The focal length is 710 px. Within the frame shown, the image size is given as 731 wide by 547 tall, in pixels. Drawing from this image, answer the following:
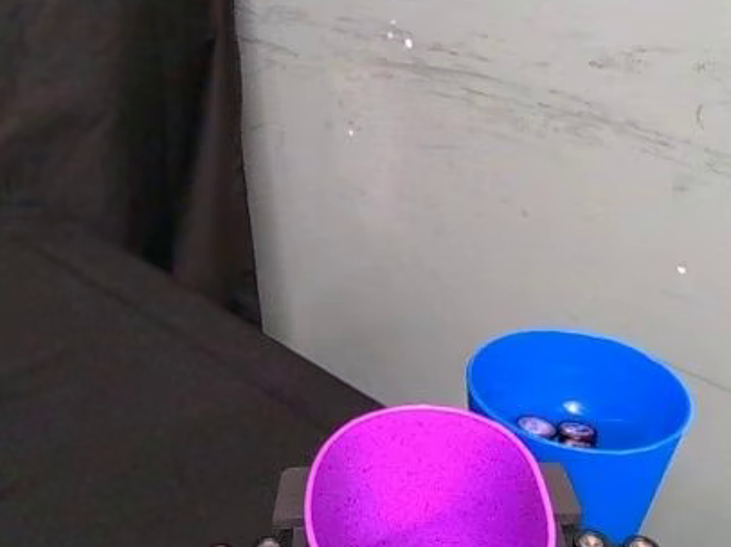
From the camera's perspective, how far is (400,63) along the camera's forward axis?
2.424 feet

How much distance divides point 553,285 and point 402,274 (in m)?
0.209

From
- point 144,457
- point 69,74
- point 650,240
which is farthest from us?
point 69,74

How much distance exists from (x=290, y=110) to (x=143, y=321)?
0.418 meters

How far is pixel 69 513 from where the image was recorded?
0.388 metres

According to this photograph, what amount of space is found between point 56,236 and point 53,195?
121mm

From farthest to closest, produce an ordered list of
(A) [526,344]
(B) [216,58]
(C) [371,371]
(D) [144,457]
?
(C) [371,371] > (B) [216,58] > (D) [144,457] > (A) [526,344]

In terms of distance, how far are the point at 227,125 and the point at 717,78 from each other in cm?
59.1

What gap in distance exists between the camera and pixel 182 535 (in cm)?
37.7

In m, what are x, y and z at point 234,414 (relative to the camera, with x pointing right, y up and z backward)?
(-0.086, -0.093, -0.469)

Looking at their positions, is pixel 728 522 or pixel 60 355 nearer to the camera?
pixel 60 355

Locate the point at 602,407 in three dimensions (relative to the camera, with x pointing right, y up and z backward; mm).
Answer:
(76, -43, -228)

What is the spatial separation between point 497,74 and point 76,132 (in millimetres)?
476

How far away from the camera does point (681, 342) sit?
1.980 feet

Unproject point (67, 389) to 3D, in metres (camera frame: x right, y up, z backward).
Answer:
(-0.205, -0.080, -0.488)

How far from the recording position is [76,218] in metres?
0.822

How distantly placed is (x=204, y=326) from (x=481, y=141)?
1.058ft

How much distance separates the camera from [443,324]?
815 mm

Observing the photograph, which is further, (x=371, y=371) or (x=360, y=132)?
(x=371, y=371)

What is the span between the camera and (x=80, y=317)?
1.886ft

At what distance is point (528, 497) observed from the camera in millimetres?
151

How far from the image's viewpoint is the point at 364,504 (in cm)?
16.7

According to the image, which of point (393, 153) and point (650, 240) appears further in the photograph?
point (393, 153)
